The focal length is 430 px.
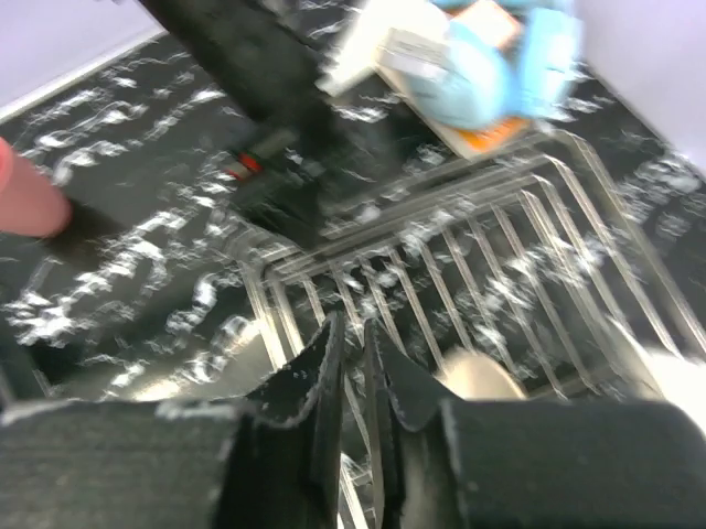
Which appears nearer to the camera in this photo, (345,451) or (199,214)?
(345,451)

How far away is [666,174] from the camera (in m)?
0.487

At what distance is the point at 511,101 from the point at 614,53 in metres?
0.195

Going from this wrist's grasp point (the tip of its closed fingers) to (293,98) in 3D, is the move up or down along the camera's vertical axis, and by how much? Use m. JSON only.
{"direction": "up", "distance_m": 0.121}

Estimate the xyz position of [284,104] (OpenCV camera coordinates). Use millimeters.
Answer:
(-44, -99, 258)

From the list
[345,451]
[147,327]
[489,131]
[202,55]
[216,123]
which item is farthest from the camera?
[216,123]

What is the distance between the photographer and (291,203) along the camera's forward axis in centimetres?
27.7

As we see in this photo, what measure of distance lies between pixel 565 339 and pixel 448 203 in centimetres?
18.6

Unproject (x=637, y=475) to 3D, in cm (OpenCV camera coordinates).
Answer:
(2.3, 1.7, 3.5)

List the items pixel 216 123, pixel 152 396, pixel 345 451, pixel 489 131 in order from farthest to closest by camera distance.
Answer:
1. pixel 216 123
2. pixel 489 131
3. pixel 345 451
4. pixel 152 396

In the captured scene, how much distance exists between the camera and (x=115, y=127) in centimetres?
49.6

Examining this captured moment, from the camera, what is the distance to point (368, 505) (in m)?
0.392

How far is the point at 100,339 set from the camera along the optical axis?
1.413 feet

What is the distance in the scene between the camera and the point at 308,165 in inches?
9.82

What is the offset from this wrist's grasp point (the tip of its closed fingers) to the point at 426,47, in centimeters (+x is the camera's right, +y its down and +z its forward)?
(4.1, -14.4, 9.2)

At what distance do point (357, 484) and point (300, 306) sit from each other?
177mm

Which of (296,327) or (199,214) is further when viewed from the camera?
(199,214)

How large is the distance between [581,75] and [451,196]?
0.775 ft

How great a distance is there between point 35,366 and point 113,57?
36.9 cm

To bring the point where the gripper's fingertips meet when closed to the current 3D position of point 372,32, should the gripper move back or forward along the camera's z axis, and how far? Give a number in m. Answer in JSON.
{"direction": "forward", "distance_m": 0.092}

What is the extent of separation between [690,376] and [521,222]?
0.225 metres

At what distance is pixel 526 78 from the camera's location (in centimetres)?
40.0

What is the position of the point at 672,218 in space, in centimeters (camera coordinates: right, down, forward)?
(34.9, -5.6, 47.3)

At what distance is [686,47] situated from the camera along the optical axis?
431 millimetres

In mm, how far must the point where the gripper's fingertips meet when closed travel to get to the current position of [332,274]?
303

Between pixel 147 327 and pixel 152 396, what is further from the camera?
pixel 147 327

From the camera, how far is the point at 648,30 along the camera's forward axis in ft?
1.481
